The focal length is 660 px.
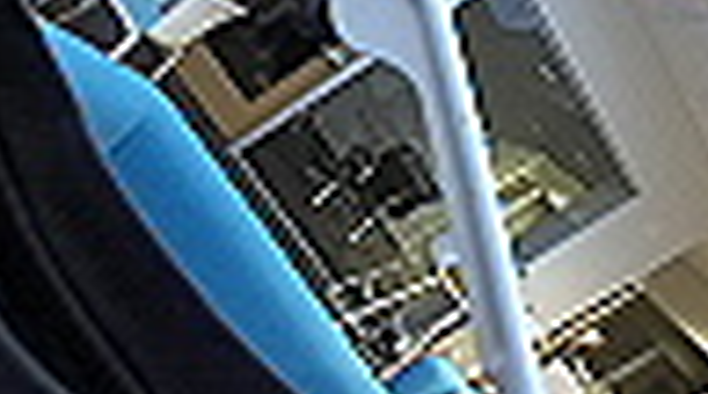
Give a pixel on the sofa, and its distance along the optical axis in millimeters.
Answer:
(200, 251), 1282 millimeters

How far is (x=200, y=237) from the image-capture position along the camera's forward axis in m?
1.288

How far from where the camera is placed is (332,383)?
4.326ft

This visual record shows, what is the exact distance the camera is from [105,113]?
120.5 cm

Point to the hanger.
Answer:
(470, 215)

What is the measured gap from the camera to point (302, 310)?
134.9cm

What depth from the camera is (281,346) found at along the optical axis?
1.298 m
